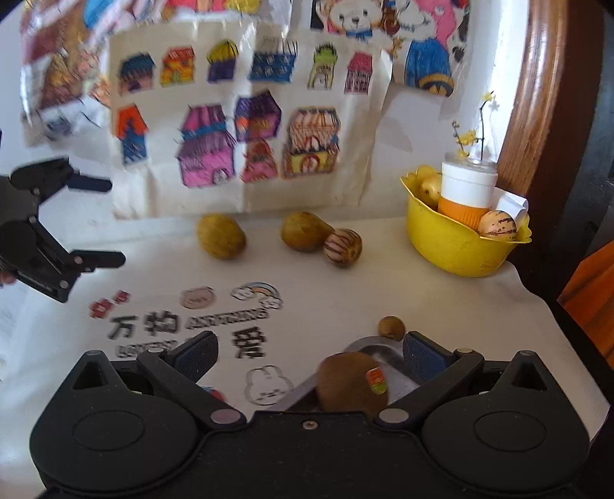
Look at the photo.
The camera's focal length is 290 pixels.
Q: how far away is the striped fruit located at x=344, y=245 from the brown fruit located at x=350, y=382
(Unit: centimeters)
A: They're about 19.0 cm apart.
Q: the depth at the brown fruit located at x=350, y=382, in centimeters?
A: 19.9 cm from the camera.
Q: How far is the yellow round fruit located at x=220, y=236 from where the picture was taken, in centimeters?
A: I'd say 33.6 cm.
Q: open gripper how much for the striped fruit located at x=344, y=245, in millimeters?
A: Just about 48 mm.
